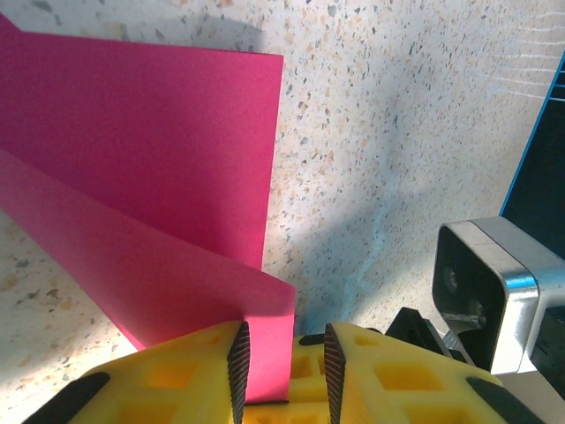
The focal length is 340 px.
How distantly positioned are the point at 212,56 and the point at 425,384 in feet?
0.277

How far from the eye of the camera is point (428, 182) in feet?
0.763

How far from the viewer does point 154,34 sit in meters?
0.076

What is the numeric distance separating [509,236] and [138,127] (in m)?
0.119

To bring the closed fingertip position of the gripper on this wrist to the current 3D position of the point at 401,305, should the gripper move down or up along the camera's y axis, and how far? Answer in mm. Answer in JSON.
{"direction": "down", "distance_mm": 44}

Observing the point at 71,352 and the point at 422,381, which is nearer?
the point at 422,381

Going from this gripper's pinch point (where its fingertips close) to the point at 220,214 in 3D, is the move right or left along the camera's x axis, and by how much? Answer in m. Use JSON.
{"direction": "left", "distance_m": 0.020}

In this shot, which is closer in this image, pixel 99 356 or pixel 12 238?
pixel 12 238

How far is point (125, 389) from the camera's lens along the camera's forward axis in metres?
0.058

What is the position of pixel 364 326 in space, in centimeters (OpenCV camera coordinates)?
(5.7, 8.1, 24.0)

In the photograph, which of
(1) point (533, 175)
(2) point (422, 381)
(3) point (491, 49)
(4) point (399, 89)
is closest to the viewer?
(2) point (422, 381)

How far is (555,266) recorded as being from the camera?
3.96 inches

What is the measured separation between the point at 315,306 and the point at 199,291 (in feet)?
0.338

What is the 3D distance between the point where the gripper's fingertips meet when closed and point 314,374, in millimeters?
54

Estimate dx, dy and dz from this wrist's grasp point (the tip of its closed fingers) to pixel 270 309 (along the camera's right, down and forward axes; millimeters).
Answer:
(-4, -8, 0)

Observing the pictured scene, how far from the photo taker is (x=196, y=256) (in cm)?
8.4

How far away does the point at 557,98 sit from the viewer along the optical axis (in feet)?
1.626

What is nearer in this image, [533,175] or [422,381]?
[422,381]

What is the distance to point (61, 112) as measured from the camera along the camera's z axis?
65 mm

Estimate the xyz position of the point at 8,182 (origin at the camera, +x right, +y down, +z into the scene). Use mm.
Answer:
(-50, -5, 62)

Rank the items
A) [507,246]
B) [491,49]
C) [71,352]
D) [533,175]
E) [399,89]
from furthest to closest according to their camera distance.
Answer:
[533,175]
[491,49]
[399,89]
[507,246]
[71,352]

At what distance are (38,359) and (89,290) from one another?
0.021 meters

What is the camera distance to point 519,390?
0.381ft

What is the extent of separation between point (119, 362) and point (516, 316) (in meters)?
0.105

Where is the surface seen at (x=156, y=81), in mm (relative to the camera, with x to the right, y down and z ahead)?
(-27, -28, 74)

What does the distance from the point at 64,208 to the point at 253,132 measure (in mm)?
52

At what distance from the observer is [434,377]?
6.2 centimetres
